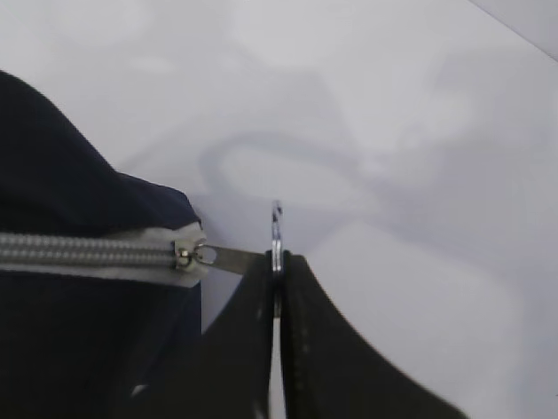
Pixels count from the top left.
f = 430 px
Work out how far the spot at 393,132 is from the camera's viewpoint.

Somewhere near 33.0cm.

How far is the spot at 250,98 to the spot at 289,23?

It comes to 8.6cm.

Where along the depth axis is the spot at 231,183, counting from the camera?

Estimated at 32.0cm.

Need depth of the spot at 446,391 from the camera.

Maybe 26.0cm.

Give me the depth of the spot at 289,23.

It's about 38.1cm away.

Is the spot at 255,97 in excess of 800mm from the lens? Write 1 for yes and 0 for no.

0

